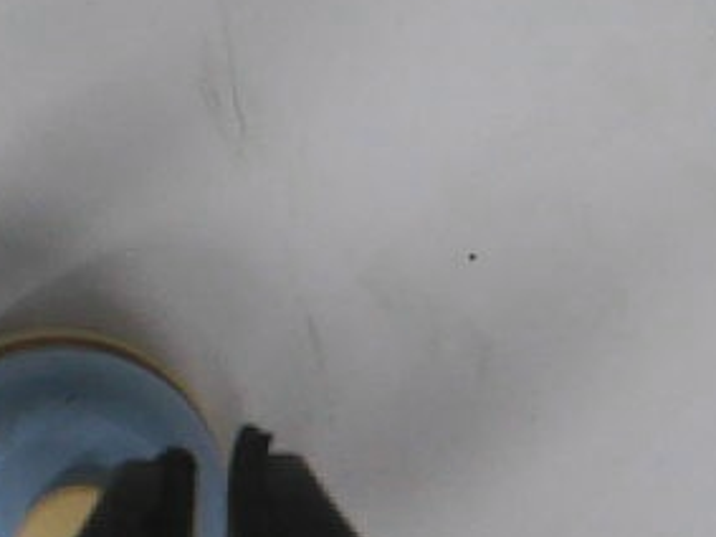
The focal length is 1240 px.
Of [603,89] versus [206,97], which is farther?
[603,89]

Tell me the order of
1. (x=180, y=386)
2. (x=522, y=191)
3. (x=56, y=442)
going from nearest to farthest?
(x=56, y=442) < (x=180, y=386) < (x=522, y=191)

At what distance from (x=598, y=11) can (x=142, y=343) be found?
0.112 meters

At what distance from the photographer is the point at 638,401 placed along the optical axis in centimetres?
25.8

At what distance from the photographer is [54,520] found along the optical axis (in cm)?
18.9

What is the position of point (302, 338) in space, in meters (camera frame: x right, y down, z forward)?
(-0.011, 0.013, 0.236)

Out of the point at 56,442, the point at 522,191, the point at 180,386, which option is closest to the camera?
the point at 56,442

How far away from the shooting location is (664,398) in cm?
26.0

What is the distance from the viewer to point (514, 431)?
0.250 m

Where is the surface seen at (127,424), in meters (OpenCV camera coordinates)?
(-0.038, 0.026, 0.201)

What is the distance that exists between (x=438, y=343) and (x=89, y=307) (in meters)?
0.068

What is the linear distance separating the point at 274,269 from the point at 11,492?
68 mm

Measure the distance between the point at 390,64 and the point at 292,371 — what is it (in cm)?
6.2

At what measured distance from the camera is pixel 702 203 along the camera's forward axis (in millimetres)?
263

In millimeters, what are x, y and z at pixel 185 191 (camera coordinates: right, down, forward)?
(-32, -14, 229)

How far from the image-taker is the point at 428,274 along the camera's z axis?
24.4cm

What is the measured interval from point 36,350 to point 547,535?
4.30 inches

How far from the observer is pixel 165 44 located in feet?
0.743

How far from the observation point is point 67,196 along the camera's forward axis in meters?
0.222

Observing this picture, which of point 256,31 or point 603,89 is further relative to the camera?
point 603,89

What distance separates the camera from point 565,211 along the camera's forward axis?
0.830 feet

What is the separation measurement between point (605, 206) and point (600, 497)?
2.28 inches

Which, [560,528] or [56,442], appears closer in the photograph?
[56,442]
